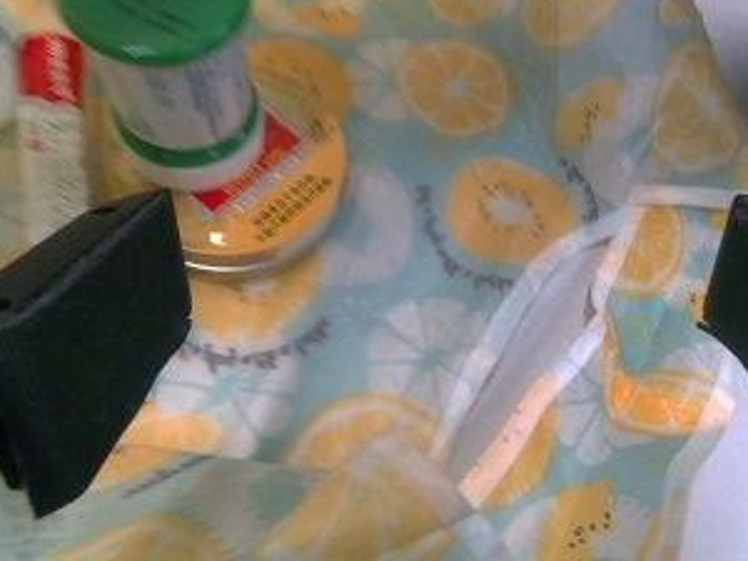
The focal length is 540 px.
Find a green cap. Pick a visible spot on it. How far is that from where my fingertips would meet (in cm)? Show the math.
Where the fingertips would meet: pixel (435, 238), depth ≈ 10.8 cm
Green cap: pixel (153, 13), depth ≈ 11.6 cm
Ahead = object depth - fingertip depth = 11.6 - 10.8 = 0.8 cm
Right of the fingertips ≈ -6.0 cm
Down from the fingertips ≈ -4.9 cm
Total distance = sqrt(ahead^2 + right^2 + down^2) = sqrt(0.8^2 + (-6.0)^2 + (-4.9)^2) = 7.8 cm
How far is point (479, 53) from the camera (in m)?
0.231
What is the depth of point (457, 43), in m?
0.231
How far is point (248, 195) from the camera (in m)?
0.160
